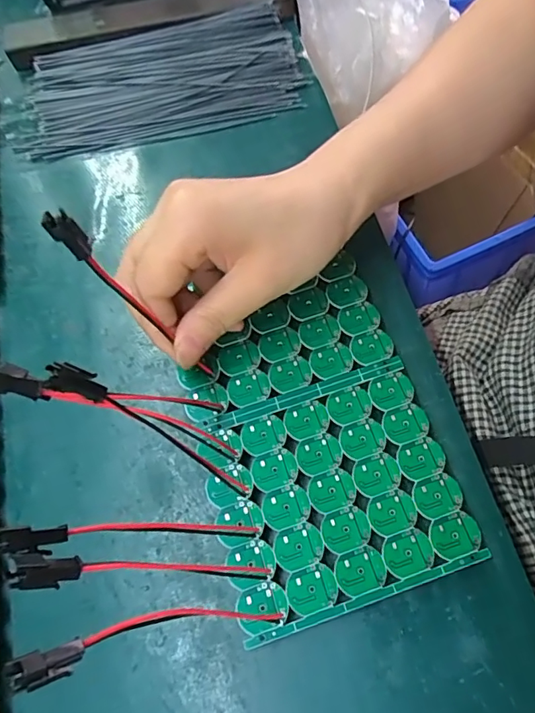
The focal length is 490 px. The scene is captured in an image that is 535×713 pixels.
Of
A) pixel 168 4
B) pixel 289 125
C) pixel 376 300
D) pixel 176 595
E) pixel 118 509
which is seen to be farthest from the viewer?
pixel 168 4

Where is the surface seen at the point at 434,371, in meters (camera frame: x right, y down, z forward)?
(0.088, 0.008, 0.249)

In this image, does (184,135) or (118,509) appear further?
(184,135)

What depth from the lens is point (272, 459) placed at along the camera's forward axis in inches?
9.12

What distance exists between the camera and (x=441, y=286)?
0.884m

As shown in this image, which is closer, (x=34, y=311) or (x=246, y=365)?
(x=246, y=365)

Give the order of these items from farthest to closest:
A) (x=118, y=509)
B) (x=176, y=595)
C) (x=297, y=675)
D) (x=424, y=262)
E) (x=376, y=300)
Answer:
1. (x=424, y=262)
2. (x=376, y=300)
3. (x=118, y=509)
4. (x=176, y=595)
5. (x=297, y=675)

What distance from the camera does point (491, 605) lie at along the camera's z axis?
0.625 ft

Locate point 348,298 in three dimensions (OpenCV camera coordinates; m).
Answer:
(0.045, -0.031, 0.268)

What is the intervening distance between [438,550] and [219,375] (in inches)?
5.36

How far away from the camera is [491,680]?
17.8cm

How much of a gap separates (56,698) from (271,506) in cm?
11.7

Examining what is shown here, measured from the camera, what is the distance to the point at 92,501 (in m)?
0.245

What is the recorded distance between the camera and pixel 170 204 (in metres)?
0.219

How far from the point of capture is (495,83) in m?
0.278

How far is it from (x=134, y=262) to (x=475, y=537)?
19.5 centimetres

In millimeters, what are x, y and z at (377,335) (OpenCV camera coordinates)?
(58, -10, 253)

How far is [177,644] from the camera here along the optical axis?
208 mm

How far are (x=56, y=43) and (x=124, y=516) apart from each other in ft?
1.136

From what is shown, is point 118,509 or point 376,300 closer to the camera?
point 118,509

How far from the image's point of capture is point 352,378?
0.803 ft

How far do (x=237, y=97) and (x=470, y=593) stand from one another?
0.341 m

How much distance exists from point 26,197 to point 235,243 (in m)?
0.190
